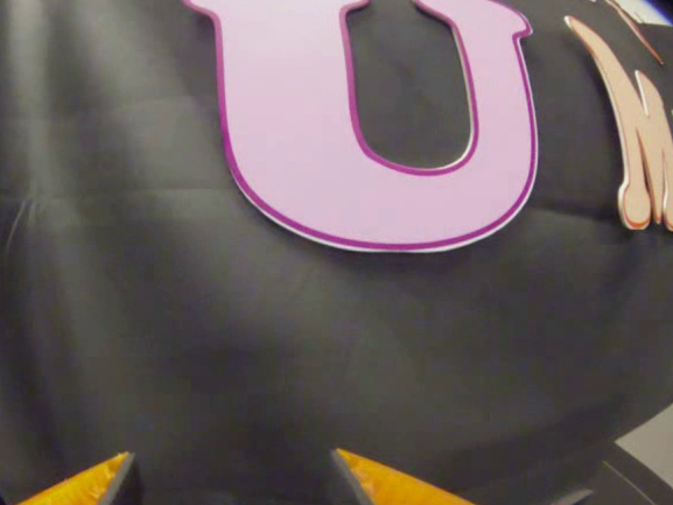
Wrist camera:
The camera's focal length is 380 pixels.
Prompt: Estimate the distance from the camera to the spot at pixel <481, 58>. (in cm)
Response: 27.8

Prompt: what is distance of the spot at pixel <476, 216> to the camera
(in cm)
Response: 30.2

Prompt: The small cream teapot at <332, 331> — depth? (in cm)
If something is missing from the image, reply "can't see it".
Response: can't see it

Prompt: Now find how far the spot at pixel <306, 339> is from the black cloth wall at <135, 257>. (in cm)
If something is missing from the image, reply "can't see it".
Response: 15.0

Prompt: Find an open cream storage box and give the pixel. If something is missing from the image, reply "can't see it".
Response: can't see it

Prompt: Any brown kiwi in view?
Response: no

